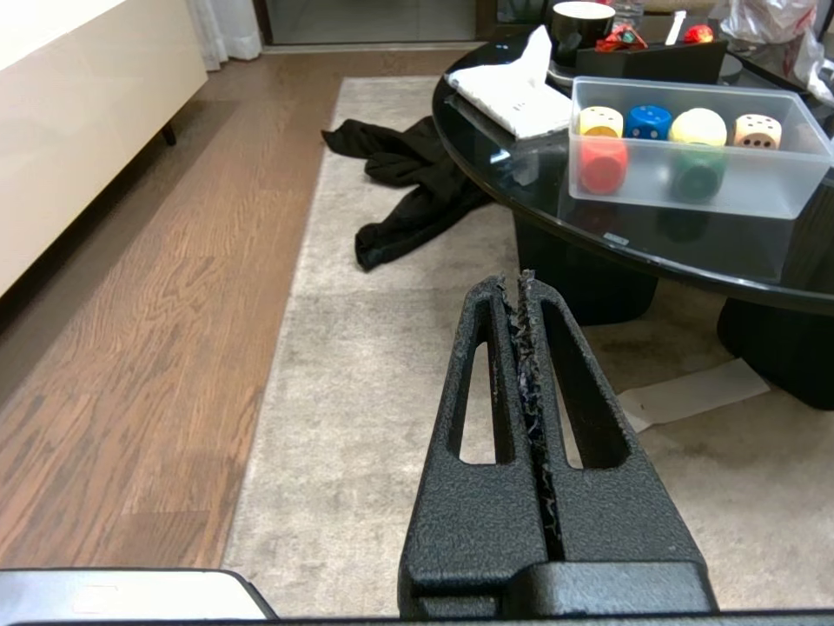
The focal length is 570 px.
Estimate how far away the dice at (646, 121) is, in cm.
63.3
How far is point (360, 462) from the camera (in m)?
0.85
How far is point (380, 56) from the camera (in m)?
2.21
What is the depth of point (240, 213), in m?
1.37
